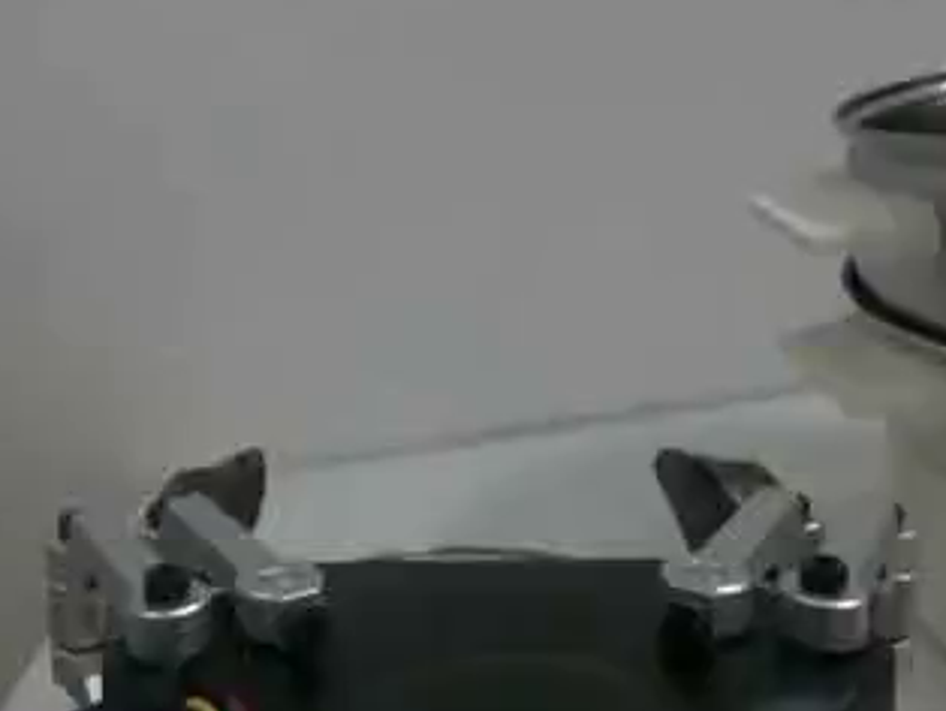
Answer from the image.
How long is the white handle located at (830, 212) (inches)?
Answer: 2.6
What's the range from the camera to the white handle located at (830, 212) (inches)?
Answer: 14.3
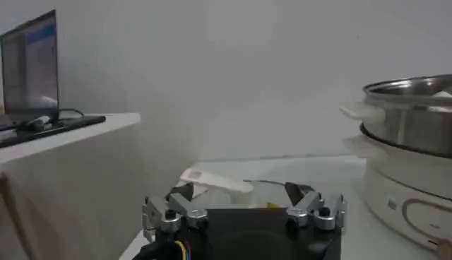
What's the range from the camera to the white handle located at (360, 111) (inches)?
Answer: 14.4
